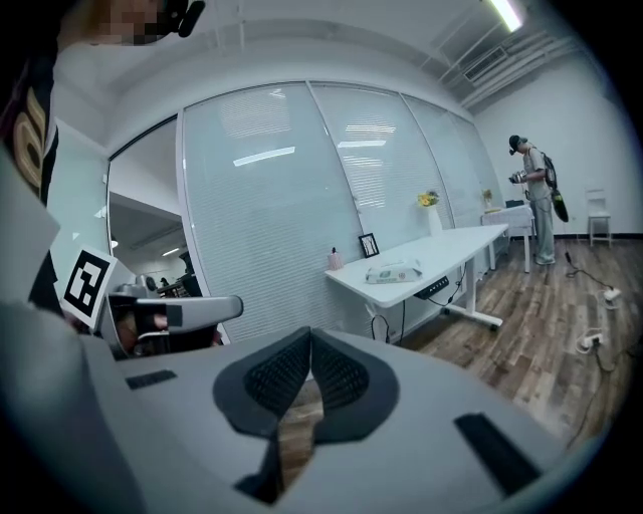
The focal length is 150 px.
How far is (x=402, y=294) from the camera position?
0.368 meters

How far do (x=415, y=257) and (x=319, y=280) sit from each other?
1.820 feet

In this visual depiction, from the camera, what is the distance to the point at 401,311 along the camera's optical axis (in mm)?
1080

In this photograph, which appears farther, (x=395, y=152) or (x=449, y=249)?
(x=395, y=152)

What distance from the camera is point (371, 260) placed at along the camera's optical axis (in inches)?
33.78

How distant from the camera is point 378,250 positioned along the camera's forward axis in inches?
38.26

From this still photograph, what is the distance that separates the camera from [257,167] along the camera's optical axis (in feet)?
2.750

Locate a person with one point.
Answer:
[537,200]

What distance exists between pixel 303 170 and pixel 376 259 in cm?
71.9

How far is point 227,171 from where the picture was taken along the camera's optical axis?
0.799 meters

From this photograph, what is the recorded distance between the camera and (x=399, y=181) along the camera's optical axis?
3.439ft

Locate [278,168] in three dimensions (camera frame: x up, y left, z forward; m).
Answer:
(0.552, 0.246, 0.866)

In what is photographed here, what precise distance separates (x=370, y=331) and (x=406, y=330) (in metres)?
0.389

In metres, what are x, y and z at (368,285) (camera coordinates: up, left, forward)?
(-0.105, -0.173, 0.500)

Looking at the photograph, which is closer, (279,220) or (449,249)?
(449,249)

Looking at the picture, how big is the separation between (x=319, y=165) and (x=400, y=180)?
65.8cm

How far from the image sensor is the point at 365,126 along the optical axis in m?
0.983
